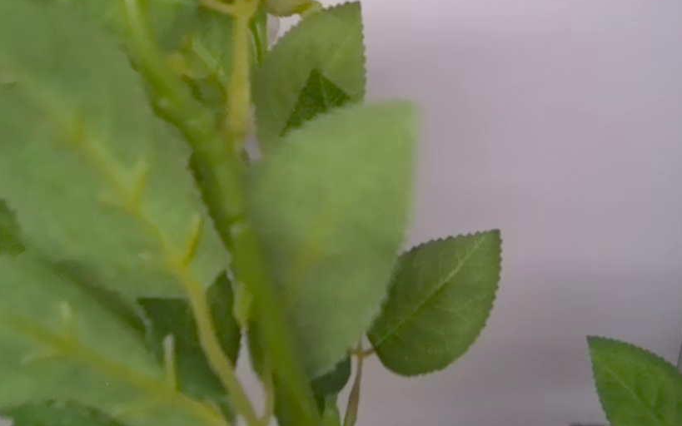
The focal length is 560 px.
- I want to know how far the spot at pixel 562,165 is from the spot at pixel 484,132.
[A] 6.6cm
[B] 3.1cm
- [A]
- Estimate the camera's range to the spot at pixel 535,35.
[A] 20.7cm
[B] 37.6cm
- [B]
- distance from camera to the spot at pixel 647,200?
[A] 42.4cm
[B] 30.2cm
- [A]
- How far does the spot at pixel 484,132 lie from the point of view of this shot?
[A] 9.6cm
[B] 19.6cm
[C] 4.7cm
[D] 39.8cm
- [D]
- is the spot at pixel 656,42 closer than 18cm to the camera
[A] Yes
[B] No
- [B]
- Q: distance between the spot at pixel 663,86 and the spot at pixel 647,200?
[A] 1.8cm
[B] 3.9cm
[C] 8.3cm
- [C]
